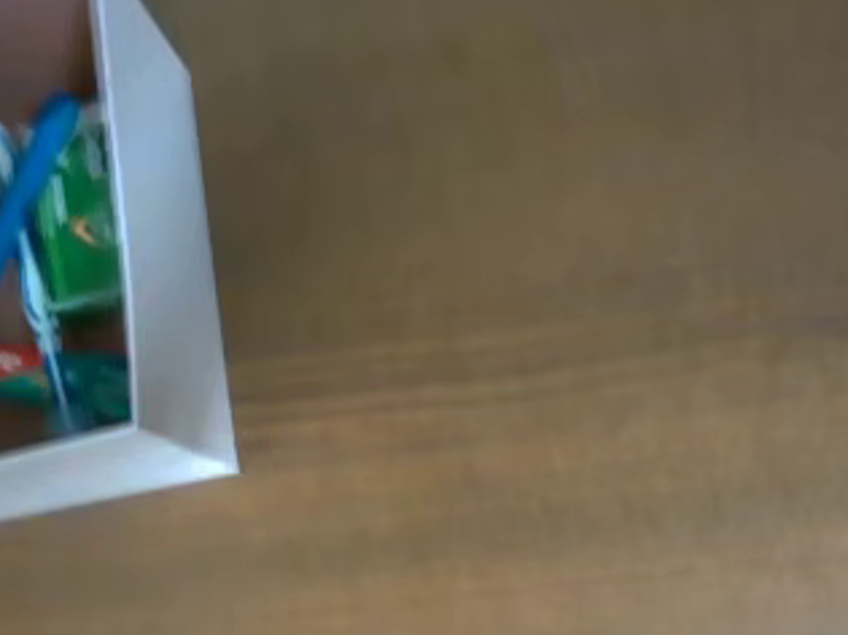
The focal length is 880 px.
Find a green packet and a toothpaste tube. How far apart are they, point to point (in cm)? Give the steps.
Green packet: at (74, 211), depth ≈ 36.3 cm
Toothpaste tube: at (1, 369), depth ≈ 36.4 cm
Offset in the image plane ≈ 7.3 cm
Depth offset = 36.4 - 36.3 = 0.1 cm
Straight-line distance = √(offset in the image plane² + depth offset²) = √(7.3² + 0.1²) = 7.3 cm
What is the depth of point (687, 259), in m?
0.335
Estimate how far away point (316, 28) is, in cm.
39.4
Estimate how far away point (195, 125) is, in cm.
39.6
